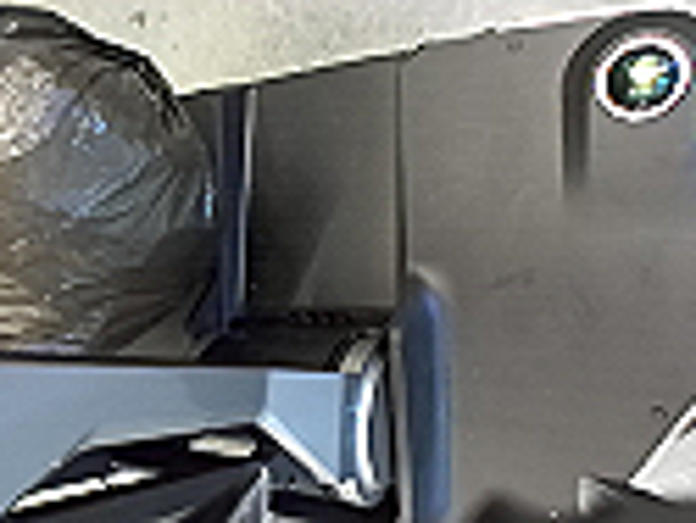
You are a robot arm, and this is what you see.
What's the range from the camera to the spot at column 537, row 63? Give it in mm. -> 361
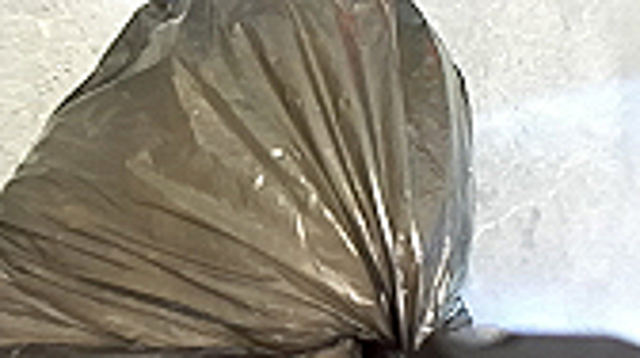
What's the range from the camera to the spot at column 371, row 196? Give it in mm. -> 118
